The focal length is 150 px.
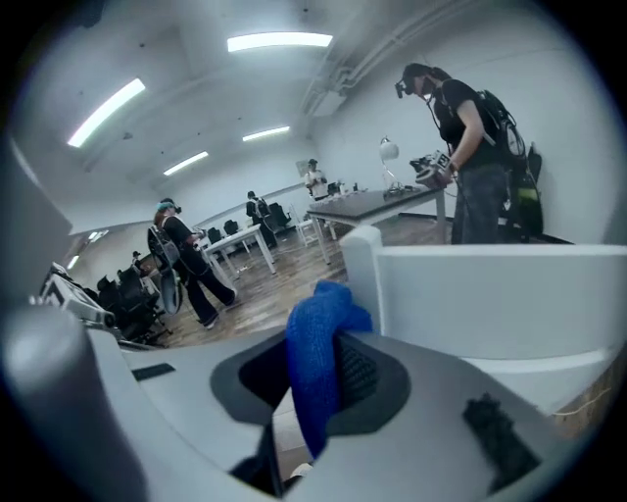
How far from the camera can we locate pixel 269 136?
399.7 centimetres

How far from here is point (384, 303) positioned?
107 mm

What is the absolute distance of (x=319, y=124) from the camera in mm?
3741

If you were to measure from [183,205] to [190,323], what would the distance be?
417.4 centimetres

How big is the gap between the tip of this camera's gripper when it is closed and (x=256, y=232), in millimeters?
2206

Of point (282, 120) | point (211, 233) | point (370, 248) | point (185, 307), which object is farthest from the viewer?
point (211, 233)

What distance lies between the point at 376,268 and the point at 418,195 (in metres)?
0.913

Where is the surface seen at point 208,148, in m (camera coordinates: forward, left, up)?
(3.085, 3.013, 2.894)

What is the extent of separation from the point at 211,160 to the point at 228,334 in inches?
197.53

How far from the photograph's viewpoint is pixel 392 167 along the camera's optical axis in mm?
2521

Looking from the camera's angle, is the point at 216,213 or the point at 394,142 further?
the point at 216,213

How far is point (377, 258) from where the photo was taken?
98mm

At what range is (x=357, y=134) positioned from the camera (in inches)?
112.12

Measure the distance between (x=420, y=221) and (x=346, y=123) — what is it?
2914mm

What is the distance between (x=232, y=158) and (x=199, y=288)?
14.258 feet

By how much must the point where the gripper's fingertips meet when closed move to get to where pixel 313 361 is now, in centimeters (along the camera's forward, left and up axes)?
(-3.2, -0.5, -1.1)

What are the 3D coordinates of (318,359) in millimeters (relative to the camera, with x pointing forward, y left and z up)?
(75, -2, -63)

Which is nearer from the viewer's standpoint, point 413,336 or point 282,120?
point 413,336

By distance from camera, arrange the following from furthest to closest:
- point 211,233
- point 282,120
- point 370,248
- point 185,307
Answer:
1. point 211,233
2. point 282,120
3. point 185,307
4. point 370,248

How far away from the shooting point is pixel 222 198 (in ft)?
13.696

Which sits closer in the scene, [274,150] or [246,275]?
[246,275]

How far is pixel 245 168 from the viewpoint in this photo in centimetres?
411.4

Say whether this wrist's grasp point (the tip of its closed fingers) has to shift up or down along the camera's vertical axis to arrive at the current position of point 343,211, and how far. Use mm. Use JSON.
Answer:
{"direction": "up", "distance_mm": 305}

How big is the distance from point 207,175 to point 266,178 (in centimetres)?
195.7

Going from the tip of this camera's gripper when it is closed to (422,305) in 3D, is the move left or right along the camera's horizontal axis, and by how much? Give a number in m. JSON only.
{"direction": "right", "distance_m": 0.083}

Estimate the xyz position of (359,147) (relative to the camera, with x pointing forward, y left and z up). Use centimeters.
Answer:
(300.6, -102.6, 247.6)

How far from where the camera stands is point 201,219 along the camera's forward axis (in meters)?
4.098
